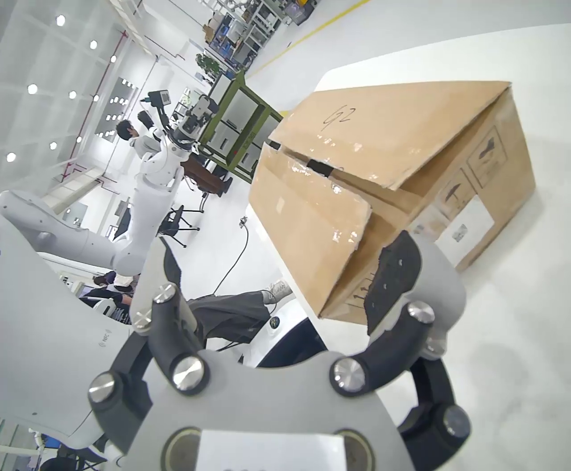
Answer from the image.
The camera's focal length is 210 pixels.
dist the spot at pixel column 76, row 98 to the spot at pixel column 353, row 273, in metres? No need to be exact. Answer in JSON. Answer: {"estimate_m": 7.25}
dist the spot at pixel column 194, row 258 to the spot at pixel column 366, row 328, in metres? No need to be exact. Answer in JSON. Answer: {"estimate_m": 3.10}
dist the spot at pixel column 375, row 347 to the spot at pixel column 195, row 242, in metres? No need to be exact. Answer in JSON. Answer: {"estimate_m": 3.55}
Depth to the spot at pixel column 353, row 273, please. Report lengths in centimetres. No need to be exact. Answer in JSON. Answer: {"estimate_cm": 19}
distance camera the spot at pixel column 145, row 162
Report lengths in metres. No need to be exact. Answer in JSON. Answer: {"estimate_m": 0.56}
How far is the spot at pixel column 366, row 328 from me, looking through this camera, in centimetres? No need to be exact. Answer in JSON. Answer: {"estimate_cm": 32}
